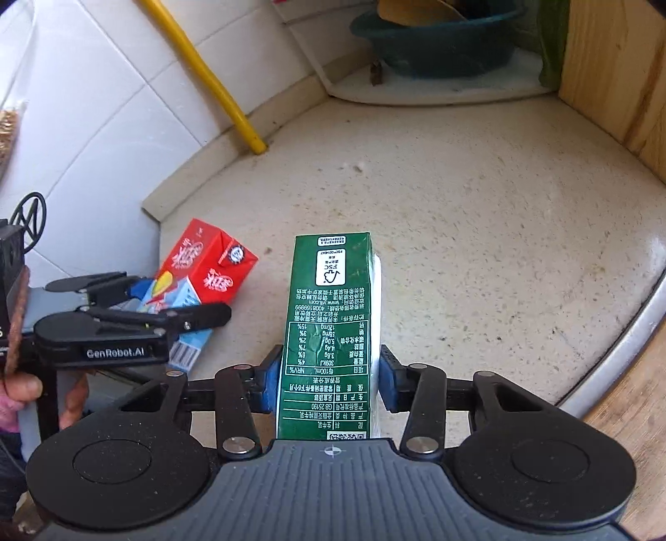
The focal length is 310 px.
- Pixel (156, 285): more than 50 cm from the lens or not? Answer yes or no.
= No
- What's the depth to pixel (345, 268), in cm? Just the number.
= 13.8
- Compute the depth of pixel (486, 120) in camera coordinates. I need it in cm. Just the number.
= 25.5
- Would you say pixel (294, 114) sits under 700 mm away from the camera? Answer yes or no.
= Yes
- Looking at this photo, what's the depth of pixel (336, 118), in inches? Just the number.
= 13.9
